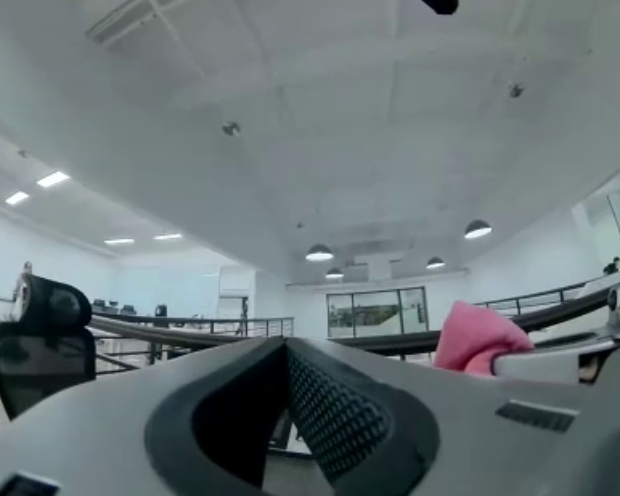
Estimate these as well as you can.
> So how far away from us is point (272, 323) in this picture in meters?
6.6 m.
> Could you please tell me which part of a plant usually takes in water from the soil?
The roots usually take in water from the soil.
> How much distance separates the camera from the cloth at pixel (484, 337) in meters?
0.2 m.
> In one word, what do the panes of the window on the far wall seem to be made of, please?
Glass
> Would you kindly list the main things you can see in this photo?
I can see a pink cloth-like item, hanging lamps, railings, a window, a mesh-backed chair and a grey surface with a dark-rimmed opening.
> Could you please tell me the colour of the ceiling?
White or pale grey
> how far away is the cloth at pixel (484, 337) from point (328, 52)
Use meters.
2.9 m.
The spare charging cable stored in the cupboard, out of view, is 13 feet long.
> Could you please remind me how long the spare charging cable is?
The spare charging cable is 13 feet long.
